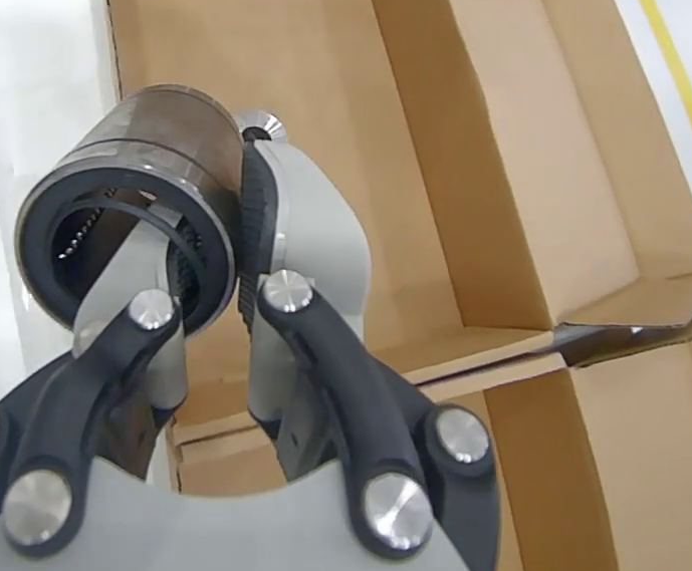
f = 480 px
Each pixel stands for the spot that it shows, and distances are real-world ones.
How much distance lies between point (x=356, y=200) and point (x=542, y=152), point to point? 12.9 centimetres
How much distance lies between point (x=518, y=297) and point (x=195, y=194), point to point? 24.2 centimetres
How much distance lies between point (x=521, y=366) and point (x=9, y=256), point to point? 27.8 centimetres
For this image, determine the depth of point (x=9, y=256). 23.3 centimetres
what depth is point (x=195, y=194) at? 10.1 centimetres
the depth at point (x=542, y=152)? 33.7 centimetres
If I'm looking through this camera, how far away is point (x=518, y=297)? 30.4 centimetres
